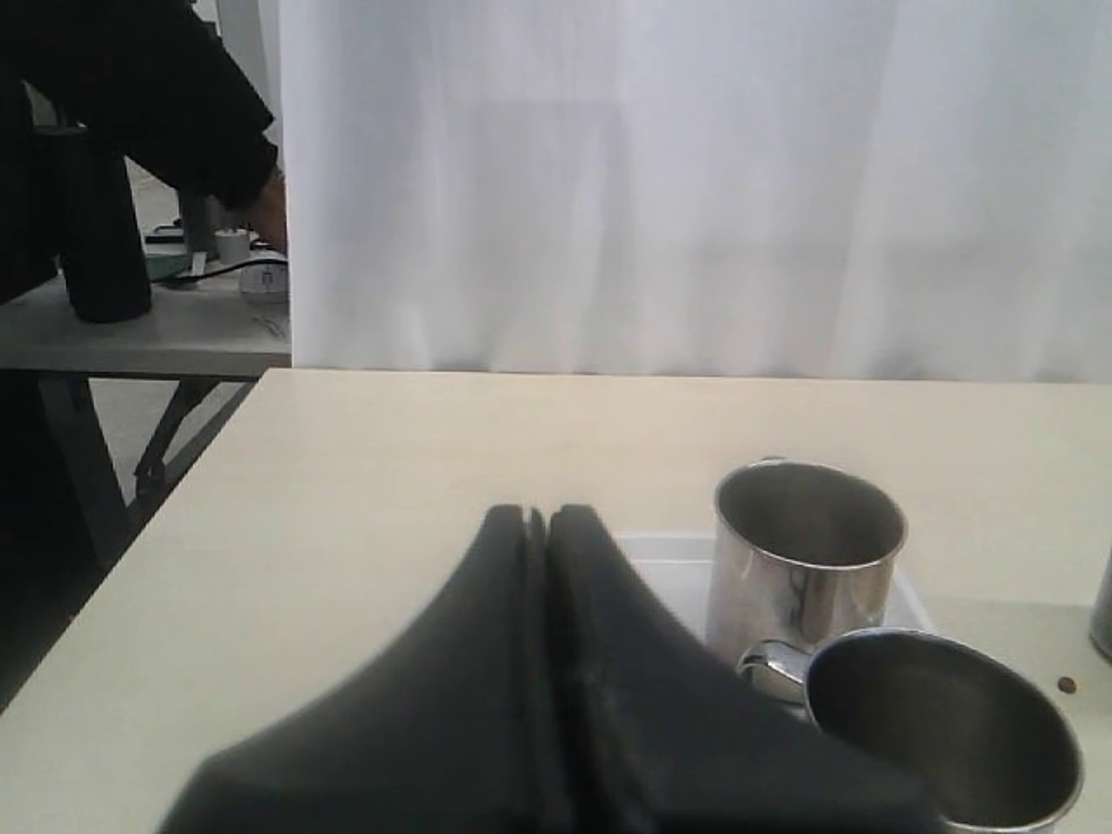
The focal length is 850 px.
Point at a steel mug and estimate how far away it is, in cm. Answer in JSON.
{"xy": [808, 542], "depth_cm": 42.2}
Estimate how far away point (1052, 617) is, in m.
0.450
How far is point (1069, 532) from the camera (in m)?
0.521
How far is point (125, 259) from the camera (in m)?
0.824
